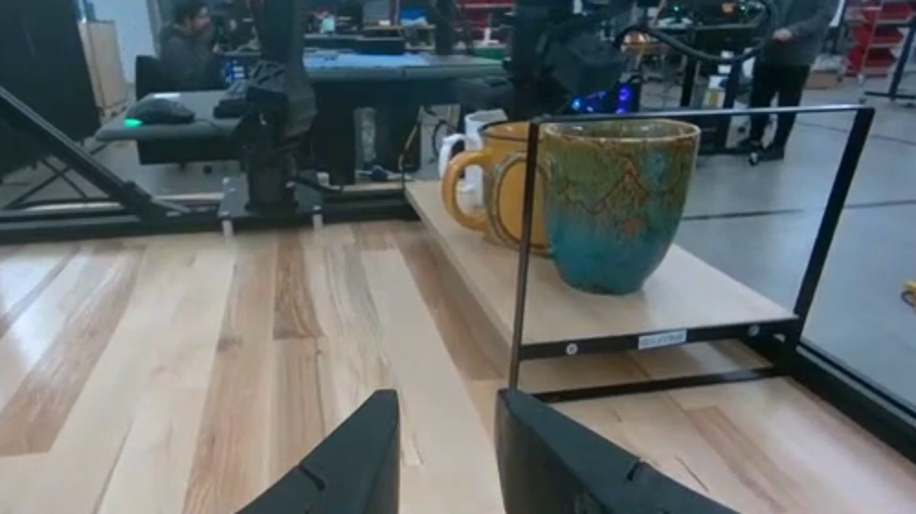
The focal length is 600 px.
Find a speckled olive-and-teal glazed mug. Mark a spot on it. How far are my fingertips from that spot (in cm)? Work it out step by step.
Where the fingertips would meet: pixel (447, 409), depth ≈ 10.9 cm
Speckled olive-and-teal glazed mug: pixel (617, 164), depth ≈ 38.1 cm
Ahead = object depth - fingertip depth = 38.1 - 10.9 = 27.2 cm
Right of the fingertips ≈ 13.6 cm
Down from the fingertips ≈ -11.0 cm
Distance = √(ahead² + right² + down²) = √(27.2² + 13.6² + (-11.0)²) = 32.3 cm
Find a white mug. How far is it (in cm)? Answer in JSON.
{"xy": [470, 191], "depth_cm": 54.4}
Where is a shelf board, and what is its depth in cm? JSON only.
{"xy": [691, 298], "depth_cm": 43.1}
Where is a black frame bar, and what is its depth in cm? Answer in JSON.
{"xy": [784, 329], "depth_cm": 40.6}
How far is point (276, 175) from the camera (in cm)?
71.5
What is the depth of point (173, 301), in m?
0.546
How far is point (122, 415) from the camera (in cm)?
38.8
